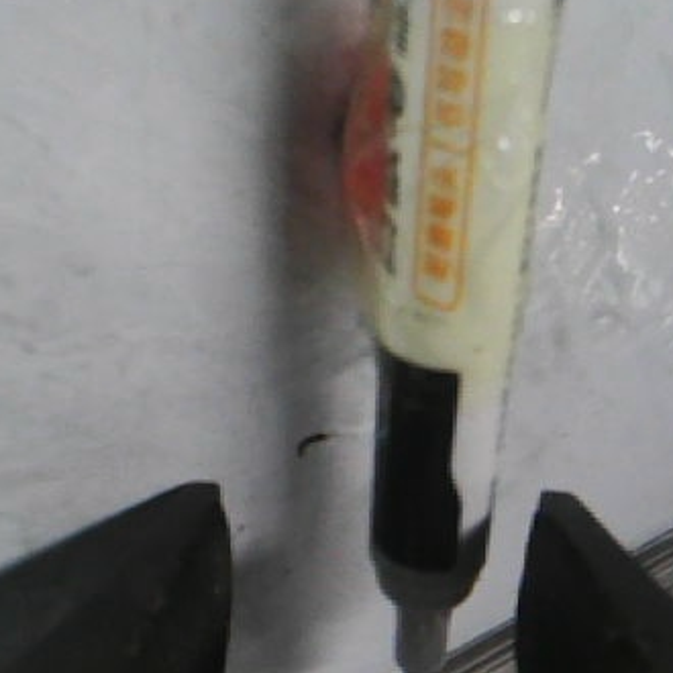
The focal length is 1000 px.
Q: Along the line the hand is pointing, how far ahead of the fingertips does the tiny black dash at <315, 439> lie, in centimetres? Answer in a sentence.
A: To be level with the tiny black dash at <315, 439>, the gripper must still advance 2.4 centimetres.
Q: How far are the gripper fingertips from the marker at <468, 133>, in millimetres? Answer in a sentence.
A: Measured from the fingertips, the marker at <468, 133> is 54 millimetres away.
